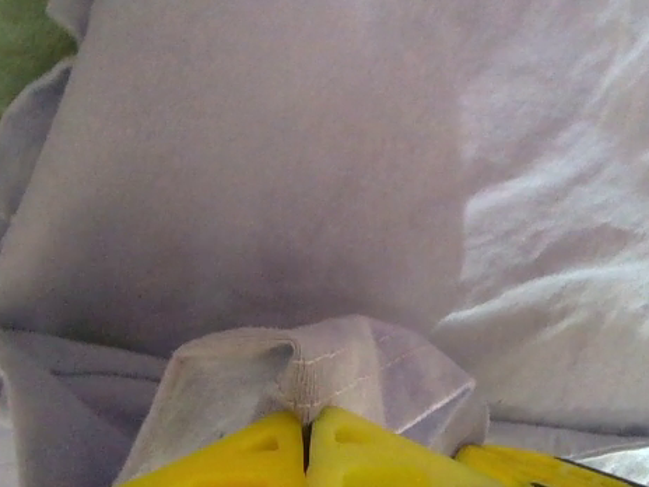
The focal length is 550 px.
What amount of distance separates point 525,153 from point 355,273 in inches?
2.87

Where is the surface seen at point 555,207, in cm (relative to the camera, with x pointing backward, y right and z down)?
(-21.4, 8.9, -1.4)

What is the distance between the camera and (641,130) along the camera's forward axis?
0.692 feet

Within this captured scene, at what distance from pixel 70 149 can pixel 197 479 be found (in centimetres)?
9.5

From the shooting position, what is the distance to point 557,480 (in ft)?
0.630

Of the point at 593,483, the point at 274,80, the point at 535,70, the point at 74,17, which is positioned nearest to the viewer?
the point at 74,17

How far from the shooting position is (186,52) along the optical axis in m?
0.134

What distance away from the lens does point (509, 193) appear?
7.90 inches

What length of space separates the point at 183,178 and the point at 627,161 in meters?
0.171

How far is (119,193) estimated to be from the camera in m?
0.144

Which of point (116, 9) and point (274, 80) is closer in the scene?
point (116, 9)

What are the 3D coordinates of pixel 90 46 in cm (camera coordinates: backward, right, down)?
(-12.5, -5.5, -4.6)

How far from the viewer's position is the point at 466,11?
6.22 inches

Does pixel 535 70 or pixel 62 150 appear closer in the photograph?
pixel 62 150

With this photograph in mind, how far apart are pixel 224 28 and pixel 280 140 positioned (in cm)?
3.4

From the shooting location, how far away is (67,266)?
0.147 metres

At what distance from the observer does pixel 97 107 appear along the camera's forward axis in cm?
13.1

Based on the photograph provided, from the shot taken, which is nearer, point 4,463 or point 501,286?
point 4,463

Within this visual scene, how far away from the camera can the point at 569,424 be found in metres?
0.304

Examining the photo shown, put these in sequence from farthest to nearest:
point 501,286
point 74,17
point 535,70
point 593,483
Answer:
point 501,286, point 593,483, point 535,70, point 74,17

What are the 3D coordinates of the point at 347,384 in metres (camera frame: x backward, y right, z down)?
(-0.111, 0.005, 0.028)

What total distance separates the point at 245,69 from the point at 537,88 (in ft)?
0.327
